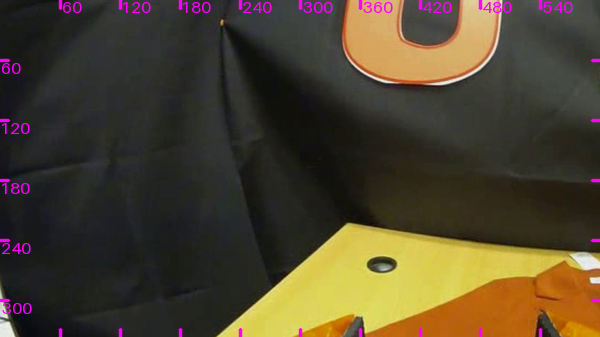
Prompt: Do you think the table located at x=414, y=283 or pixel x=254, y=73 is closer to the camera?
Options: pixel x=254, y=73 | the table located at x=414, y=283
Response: the table located at x=414, y=283

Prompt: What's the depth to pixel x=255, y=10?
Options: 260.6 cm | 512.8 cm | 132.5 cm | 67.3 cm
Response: 67.3 cm

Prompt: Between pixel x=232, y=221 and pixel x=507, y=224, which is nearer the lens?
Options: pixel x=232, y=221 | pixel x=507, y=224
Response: pixel x=507, y=224

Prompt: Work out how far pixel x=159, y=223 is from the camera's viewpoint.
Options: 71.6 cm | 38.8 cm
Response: 71.6 cm

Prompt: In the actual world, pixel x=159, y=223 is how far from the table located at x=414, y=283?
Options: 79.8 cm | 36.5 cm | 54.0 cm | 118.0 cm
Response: 54.0 cm

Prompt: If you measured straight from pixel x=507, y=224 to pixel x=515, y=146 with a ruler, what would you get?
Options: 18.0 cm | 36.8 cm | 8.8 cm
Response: 18.0 cm

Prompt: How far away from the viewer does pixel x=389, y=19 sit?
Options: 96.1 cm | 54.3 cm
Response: 54.3 cm

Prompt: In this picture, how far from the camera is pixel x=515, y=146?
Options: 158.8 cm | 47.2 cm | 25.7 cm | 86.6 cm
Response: 47.2 cm

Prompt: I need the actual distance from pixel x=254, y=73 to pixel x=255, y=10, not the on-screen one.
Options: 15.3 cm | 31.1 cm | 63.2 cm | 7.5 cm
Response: 15.3 cm

